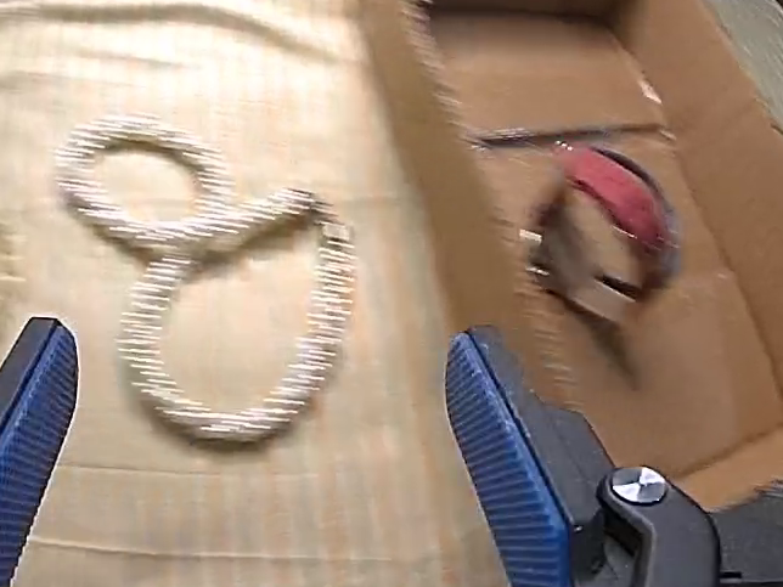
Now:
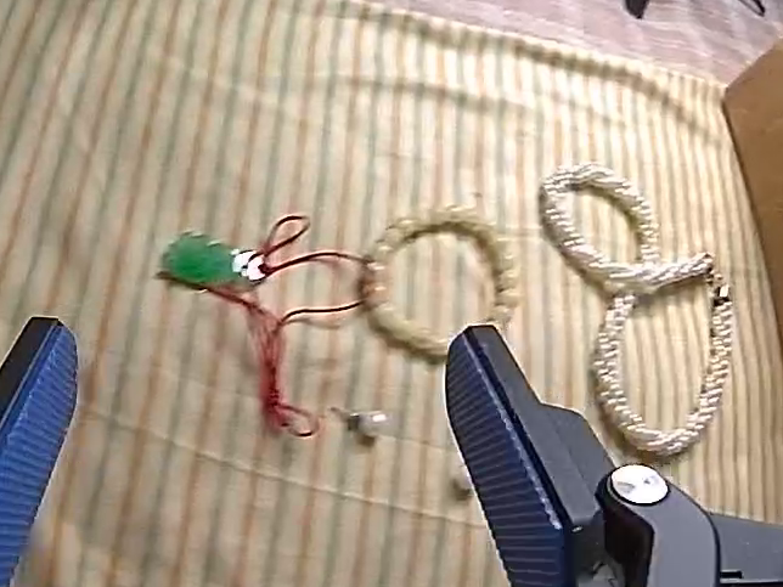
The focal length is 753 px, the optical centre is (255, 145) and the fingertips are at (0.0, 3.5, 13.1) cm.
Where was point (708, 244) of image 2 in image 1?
[312, 179]
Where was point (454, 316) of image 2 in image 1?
out of view
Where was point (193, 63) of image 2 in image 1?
out of view
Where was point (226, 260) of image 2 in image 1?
out of view
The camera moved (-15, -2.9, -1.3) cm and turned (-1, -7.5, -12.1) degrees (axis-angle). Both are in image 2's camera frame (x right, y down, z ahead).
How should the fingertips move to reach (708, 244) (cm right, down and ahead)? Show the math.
Match in image 1: (312, 179)
Lens distortion: too large to triangulate
Depth by eye ≈ 29.8 cm
Right of the camera ≈ 20.8 cm
Down from the camera ≈ 4.6 cm
From the fingertips = (right, down, depth) − fingertips = (20.8, 4.6, 29.8) − (0.0, 3.5, 13.1) = (20.8, 1.1, 16.7) cm
Between the fingers? no
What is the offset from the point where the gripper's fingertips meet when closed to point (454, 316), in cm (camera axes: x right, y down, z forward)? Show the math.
Match in image 1: out of view, so can't triangulate
Depth by eye ≈ 25.5 cm
Right of the camera ≈ 7.0 cm
Down from the camera ≈ 6.0 cm
From the fingertips = (right, down, depth) − fingertips = (7.0, 6.0, 25.5) − (0.0, 3.5, 13.1) = (7.0, 2.5, 12.4) cm
Between the fingers? no
